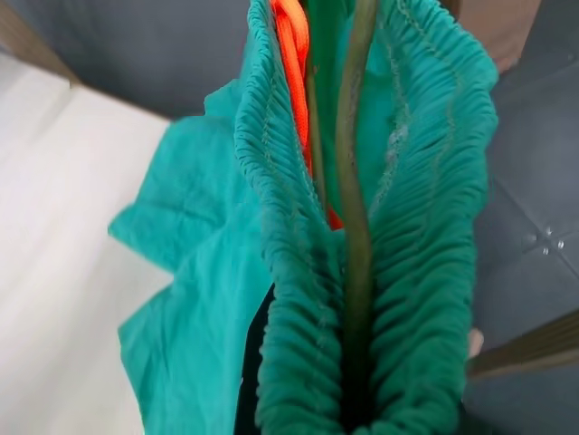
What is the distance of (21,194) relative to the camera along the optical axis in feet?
1.206

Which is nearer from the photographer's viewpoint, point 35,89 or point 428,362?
point 428,362

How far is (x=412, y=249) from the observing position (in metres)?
0.070

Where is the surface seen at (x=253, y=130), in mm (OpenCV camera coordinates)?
(-8, -22, 91)

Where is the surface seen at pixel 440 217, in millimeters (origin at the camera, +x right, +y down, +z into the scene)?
(30, 0, 70)

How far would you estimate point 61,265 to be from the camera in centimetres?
31.6

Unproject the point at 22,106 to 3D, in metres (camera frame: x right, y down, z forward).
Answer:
(-0.328, -0.139, 0.441)

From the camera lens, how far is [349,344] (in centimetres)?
6.8

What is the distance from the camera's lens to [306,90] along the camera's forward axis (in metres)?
0.109

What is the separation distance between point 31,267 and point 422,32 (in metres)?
0.362

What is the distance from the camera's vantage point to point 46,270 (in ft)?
1.039

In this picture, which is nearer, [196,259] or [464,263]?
[464,263]

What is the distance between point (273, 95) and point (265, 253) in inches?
2.06

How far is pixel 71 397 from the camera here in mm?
259

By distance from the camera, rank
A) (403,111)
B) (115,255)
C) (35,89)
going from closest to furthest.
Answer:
(403,111) < (115,255) < (35,89)

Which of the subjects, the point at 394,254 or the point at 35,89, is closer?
the point at 394,254

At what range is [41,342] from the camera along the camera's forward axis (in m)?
0.285

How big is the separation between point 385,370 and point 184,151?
0.270 m

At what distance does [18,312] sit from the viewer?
303 mm

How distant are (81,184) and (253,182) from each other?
339 millimetres

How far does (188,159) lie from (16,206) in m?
0.208

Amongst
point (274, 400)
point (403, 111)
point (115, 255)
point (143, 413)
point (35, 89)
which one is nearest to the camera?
point (274, 400)
